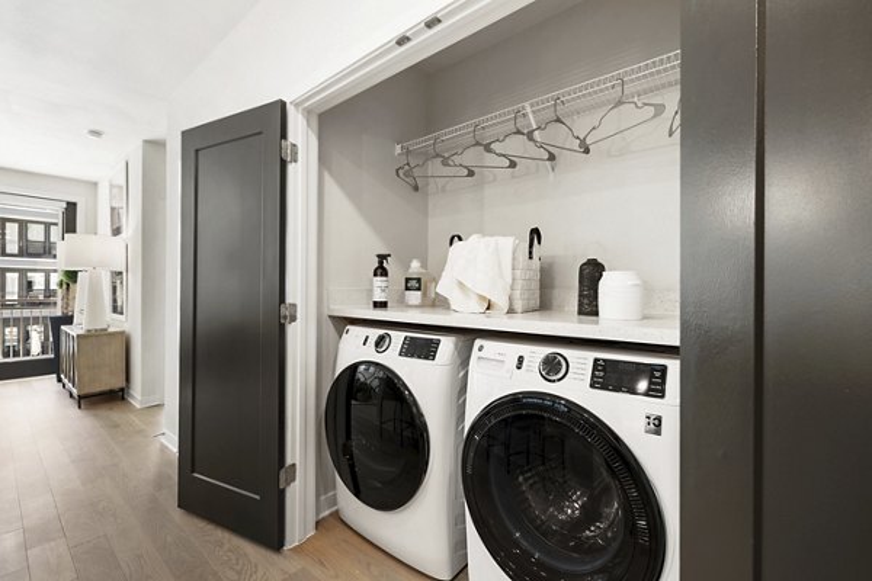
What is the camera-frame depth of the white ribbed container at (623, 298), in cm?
133.6
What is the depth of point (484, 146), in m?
2.10
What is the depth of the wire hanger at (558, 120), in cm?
178.0
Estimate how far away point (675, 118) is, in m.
1.57
